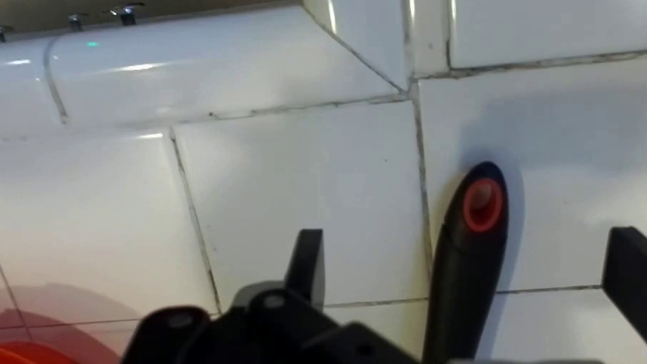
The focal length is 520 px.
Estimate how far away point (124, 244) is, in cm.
26.4
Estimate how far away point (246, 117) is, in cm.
23.3
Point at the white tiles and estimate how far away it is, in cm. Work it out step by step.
Position in the image: (301, 193)
Edge pixels: (199, 220), (421, 199)
Size in the image = √((421 - 199)² + (220 - 199)²) = 223 px
Actual size ≈ 10.8 cm
Distance from the camera = focal length · actual size / size in the image = 520 · 10.8 / 223 = 25.2 cm
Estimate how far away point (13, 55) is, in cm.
23.4
